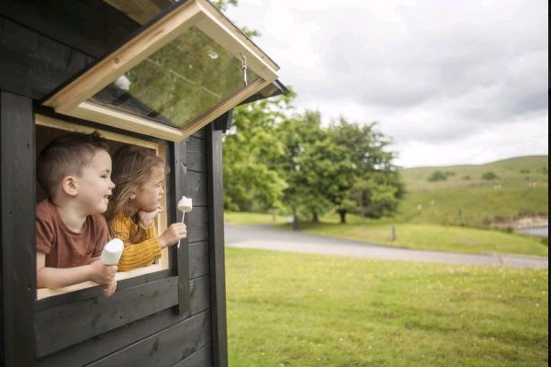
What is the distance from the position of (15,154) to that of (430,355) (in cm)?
538

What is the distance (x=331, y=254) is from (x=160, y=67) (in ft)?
47.6

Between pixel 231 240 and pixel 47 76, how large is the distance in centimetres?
1960

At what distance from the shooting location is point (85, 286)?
2.11 metres

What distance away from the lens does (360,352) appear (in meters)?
5.57

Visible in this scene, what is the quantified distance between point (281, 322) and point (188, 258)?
14.1 ft

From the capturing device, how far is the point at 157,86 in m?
2.13

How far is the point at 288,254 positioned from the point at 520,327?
9577 millimetres

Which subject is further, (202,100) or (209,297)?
(209,297)

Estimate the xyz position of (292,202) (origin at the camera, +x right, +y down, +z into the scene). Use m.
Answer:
(1.18, 1.34, 28.75)

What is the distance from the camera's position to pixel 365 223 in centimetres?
2950

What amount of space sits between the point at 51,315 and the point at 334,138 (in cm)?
2951

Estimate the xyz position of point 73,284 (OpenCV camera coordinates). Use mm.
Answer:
(-946, 474, 1946)

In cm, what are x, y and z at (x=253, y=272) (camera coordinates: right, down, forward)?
(-60, 248, 1152)

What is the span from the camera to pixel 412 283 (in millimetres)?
9711

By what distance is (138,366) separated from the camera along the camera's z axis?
8.38 feet

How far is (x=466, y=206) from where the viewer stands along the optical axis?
104 feet

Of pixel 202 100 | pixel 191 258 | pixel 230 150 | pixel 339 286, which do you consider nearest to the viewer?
pixel 202 100

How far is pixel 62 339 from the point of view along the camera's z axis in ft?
6.44

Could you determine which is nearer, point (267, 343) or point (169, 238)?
point (169, 238)

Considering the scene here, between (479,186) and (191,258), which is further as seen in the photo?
(479,186)

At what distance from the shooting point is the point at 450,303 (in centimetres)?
802

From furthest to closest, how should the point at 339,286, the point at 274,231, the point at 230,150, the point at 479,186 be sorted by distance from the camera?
the point at 479,186, the point at 274,231, the point at 230,150, the point at 339,286
